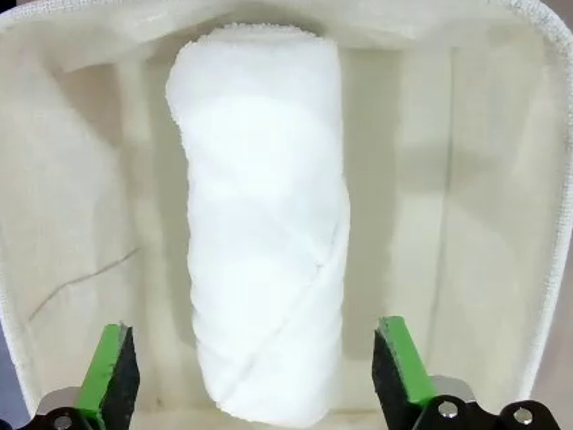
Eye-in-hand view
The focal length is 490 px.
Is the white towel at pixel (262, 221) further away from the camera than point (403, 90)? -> No
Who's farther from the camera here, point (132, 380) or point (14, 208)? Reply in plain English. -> Point (14, 208) is further away.
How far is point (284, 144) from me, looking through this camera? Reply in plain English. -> 0.209 meters, roughly.
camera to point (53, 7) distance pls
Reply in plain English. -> Looks like 0.140 meters.
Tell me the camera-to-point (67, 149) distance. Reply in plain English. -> Roughly 0.218 meters from the viewpoint.
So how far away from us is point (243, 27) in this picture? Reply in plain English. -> I'd say 0.191 meters.
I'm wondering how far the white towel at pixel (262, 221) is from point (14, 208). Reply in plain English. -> Roughly 0.109 meters.
